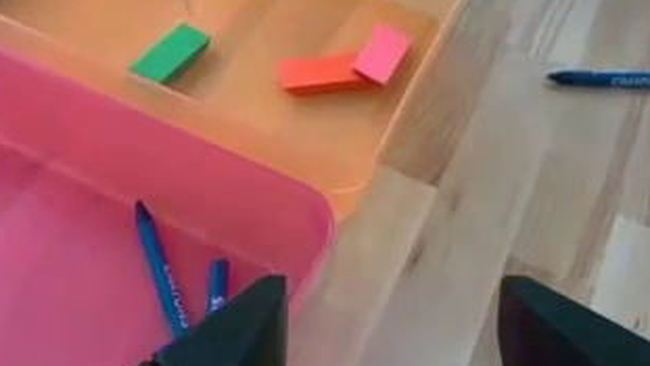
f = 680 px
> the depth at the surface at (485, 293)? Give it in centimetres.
The surface at (485, 293) has a depth from the camera of 31.2 cm.
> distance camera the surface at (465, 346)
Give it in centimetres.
The distance from the camera to the surface at (465, 346) is 29.8 cm.
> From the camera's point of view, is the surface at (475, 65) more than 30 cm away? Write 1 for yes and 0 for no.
1
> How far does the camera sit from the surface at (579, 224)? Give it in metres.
From where the picture was taken, the surface at (579, 224) is about 0.336 m away.
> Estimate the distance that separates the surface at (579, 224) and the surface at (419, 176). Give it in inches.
Straight-line distance, the surface at (579, 224) to the surface at (419, 176): 3.3 in.
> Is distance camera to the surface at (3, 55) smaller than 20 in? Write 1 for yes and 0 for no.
1
